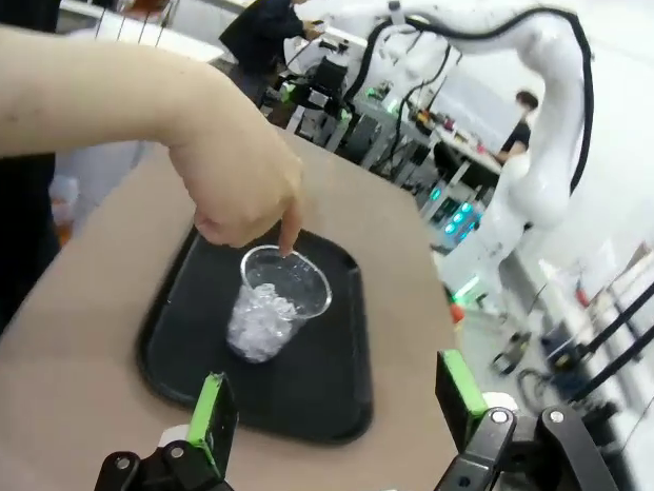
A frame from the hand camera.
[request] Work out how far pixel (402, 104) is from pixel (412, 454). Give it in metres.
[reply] roughly 2.359 m
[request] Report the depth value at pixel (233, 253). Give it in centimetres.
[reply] It's about 50.9 cm away.
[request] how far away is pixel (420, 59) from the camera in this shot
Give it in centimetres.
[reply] Somewhere near 233.9 cm.
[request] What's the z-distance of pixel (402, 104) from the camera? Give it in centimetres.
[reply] Depth: 239.3 cm.
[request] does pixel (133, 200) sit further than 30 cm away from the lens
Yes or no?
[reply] Yes.
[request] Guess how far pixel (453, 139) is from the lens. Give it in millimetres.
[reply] Estimated at 2465 mm.
